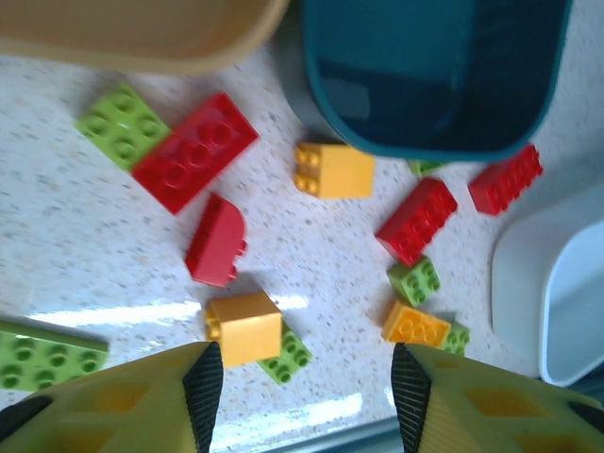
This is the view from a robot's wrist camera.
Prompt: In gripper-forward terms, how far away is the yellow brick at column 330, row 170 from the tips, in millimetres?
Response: 142 millimetres

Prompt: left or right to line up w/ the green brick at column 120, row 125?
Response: Left

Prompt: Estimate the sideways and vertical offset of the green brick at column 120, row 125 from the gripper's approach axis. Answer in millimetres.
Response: Left: 91 millimetres, up: 36 millimetres

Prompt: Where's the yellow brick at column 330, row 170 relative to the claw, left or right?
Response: Right

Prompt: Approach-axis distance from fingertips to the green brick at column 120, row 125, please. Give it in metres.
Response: 0.110 metres

